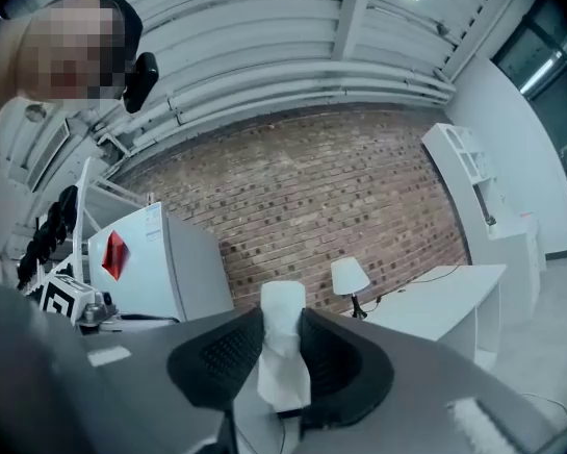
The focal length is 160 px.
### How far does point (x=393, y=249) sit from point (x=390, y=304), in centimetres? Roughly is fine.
about 43 centimetres

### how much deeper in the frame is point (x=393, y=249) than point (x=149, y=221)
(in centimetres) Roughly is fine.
about 56 centimetres

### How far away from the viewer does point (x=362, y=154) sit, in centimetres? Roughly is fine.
about 120 centimetres

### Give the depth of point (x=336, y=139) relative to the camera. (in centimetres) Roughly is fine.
about 123 centimetres

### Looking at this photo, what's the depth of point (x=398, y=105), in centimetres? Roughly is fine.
about 136 centimetres

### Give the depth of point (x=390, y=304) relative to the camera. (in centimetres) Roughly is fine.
about 78 centimetres

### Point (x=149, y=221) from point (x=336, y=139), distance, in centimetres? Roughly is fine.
about 142 centimetres

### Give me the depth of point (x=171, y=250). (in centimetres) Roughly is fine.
about 49 centimetres

